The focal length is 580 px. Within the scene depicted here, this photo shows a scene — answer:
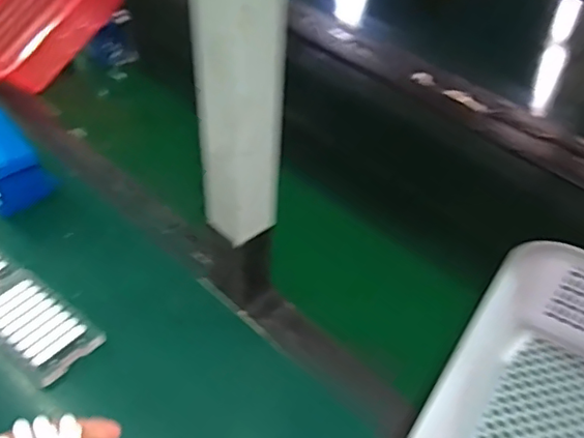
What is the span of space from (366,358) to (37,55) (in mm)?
598

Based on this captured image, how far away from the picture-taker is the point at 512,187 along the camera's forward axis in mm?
797

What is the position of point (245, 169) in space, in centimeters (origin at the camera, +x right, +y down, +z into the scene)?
(-3.5, -3.4, 44.1)

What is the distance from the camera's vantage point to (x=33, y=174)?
0.648m

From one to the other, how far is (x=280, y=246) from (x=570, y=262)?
0.373m

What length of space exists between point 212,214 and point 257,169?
0.222ft

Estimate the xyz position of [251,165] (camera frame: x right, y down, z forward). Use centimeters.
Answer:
(-3.1, -3.8, 44.2)

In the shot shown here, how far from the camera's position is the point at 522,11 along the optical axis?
2.466m

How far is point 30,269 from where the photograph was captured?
57.7cm

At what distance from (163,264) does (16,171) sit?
190 millimetres

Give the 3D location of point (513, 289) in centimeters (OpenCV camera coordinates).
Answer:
(19.0, 6.3, 49.3)

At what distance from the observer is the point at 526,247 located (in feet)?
1.714

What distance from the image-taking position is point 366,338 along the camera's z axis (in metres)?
0.795

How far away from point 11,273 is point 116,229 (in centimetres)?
11.6

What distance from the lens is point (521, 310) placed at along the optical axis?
1.842ft

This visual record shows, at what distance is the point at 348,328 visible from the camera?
2.605 ft

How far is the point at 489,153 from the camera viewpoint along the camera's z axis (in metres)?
0.795
